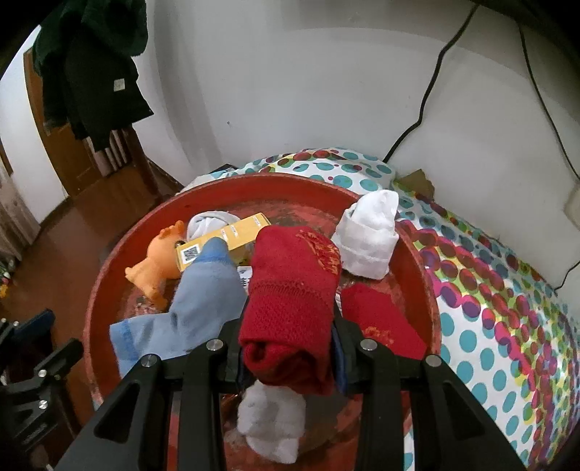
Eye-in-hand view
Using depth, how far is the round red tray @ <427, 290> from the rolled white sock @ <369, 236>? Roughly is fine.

7 cm

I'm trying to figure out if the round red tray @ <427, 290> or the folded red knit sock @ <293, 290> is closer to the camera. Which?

the folded red knit sock

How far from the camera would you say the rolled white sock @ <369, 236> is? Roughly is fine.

18 cm

